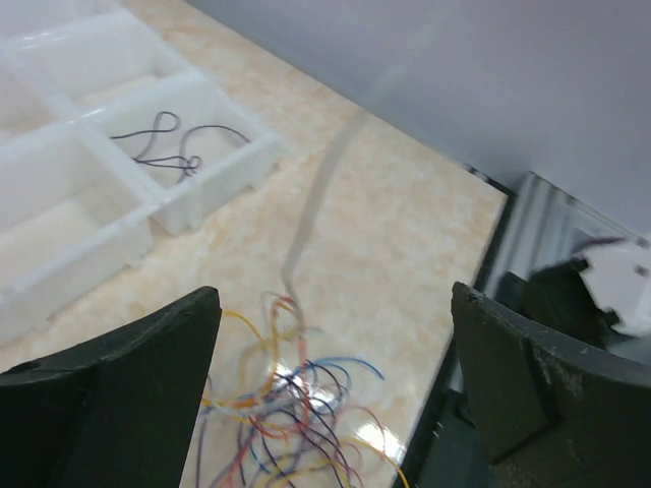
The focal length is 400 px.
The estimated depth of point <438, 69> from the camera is 0.579 m.
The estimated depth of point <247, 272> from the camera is 0.415 m.
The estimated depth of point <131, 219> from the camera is 0.335 m.
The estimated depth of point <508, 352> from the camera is 0.096 m.
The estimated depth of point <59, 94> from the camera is 0.375 m.
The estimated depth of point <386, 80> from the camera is 0.630 m.
